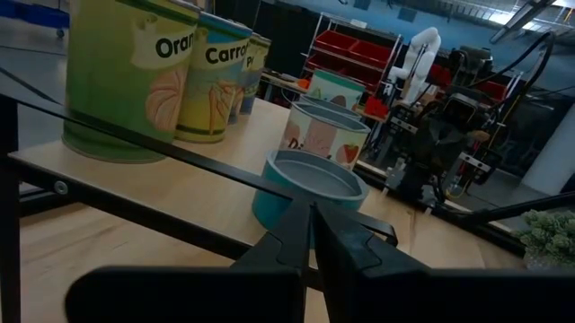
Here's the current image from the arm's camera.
1. depth from camera for point <515, 184>
Answer in inches.
About 174.8 inches.
2. Looking at this photo, what's the depth of point <344, 283>, in inches?
About 2.9 inches.
3. Now find how far point <436, 57> is from point <515, 184>. Answer in inches.
About 124.9 inches.
4. I want to know how far point <124, 240> is from the camera. Answer in inches.
About 12.6 inches.
5. Distance of point <154, 39> from the lens, in inches?
About 6.2 inches.
6. am i right that point <228, 213> is further from camera than point <380, 246>
Yes.
